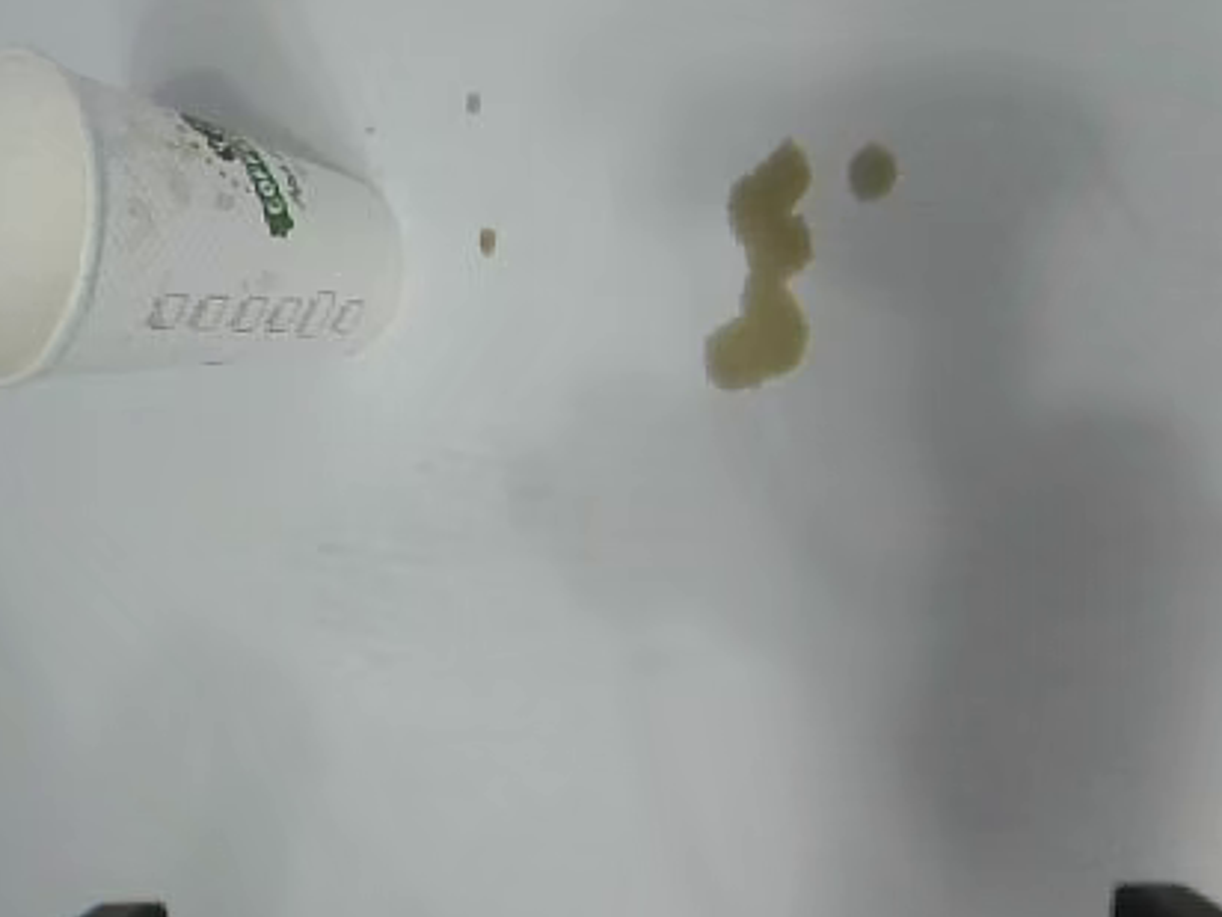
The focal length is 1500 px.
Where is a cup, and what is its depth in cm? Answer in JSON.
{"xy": [105, 227], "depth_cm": 37.5}
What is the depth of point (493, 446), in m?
0.448
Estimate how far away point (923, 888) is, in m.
0.368
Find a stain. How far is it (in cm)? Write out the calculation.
Pixel: (757, 345)
Endpoints: (756, 385), (764, 162)
Apparent span = √((764 − 756)² + (385 − 162)²) = 223 px
Real span ≈ 5.5 cm
Distance from the camera = focal length × real span ÷ apparent span = 1500 × 5.5 ÷ 223 = 37.0 cm
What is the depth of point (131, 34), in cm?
54.4
